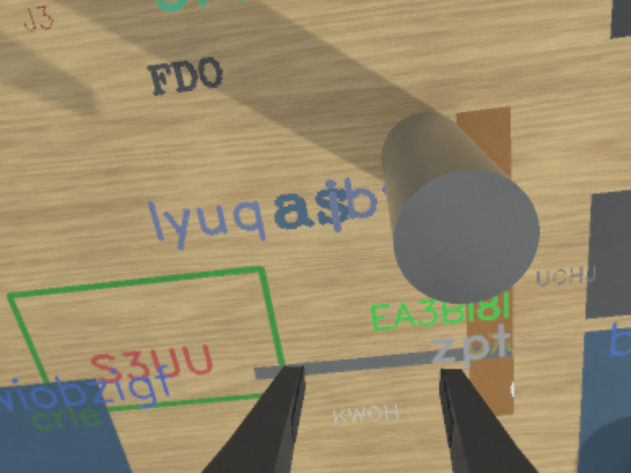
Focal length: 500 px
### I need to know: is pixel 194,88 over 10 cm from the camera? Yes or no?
Yes.

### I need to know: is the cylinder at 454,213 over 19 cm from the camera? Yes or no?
No.

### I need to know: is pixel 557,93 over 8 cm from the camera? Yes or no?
Yes.

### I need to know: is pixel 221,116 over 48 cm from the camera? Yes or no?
No.

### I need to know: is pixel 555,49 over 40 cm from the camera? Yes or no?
No.

